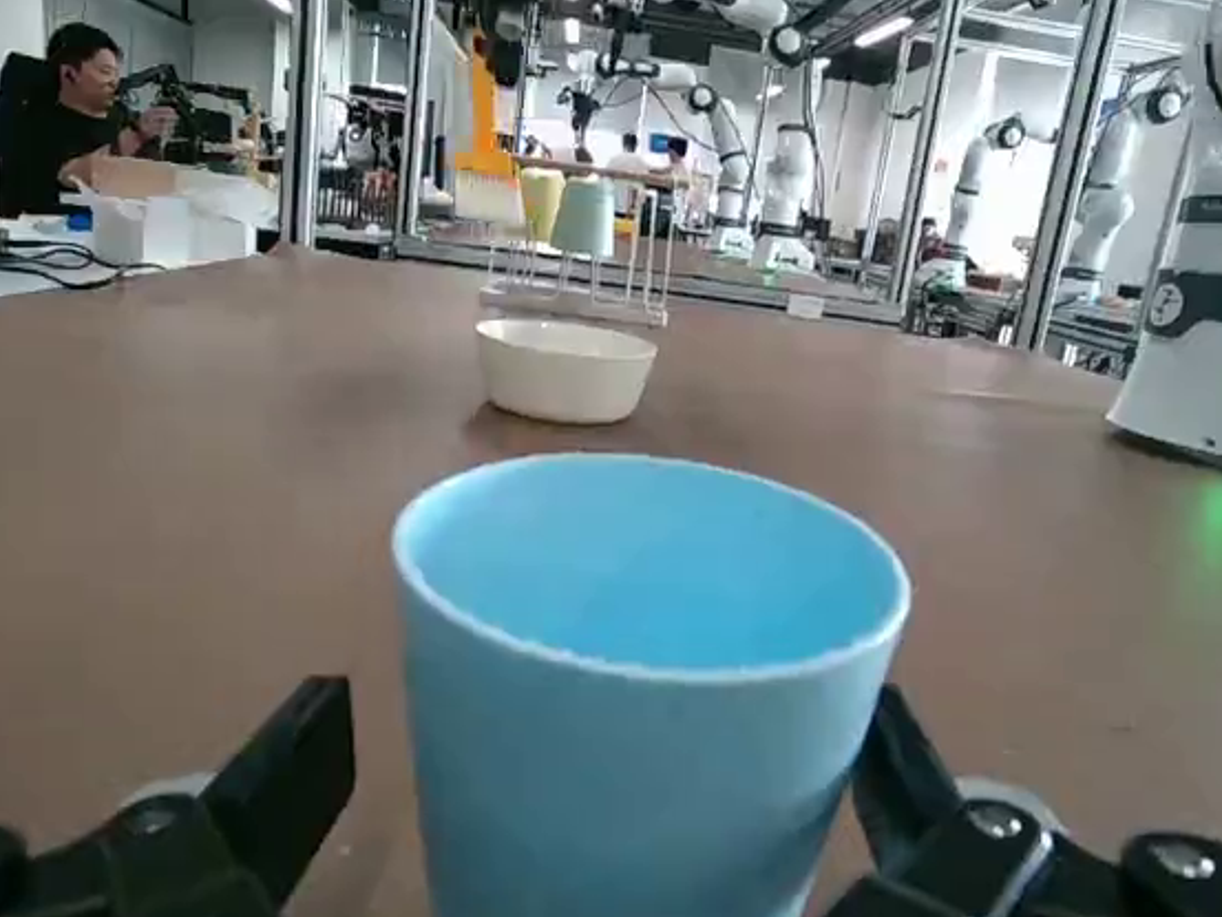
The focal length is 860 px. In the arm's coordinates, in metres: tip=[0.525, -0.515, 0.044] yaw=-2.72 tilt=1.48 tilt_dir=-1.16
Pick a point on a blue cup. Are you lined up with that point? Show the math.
Blue cup: pixel (652, 641)
Spot straight below the gripper: (580, 910)
Offset right in the picture ≈ 0.007 m
Offset up in the picture ≈ 0.008 m
Picture right, in the arm's axes = (cos(yaw), sin(yaw)) = (cos(-2.72), sin(-2.72)) = (-0.912, -0.409)
Picture up, in the arm's axes = (-sin(yaw), cos(yaw)) = (0.409, -0.912)
Move = offset right × picture right + offset up × picture up = 0.007 × (-0.912, -0.409) + 0.008 × (0.409, -0.912) = (-0.003, -0.010) m
Goal = tip + move = (0.525, -0.515) + (-0.003, -0.010) = (0.522, -0.525) m
Distance to move = √((-0.003)² + (-0.010)²) = 0.010 m
Lined up (within 0.02 m)? 0.010 < 0.02, so yes
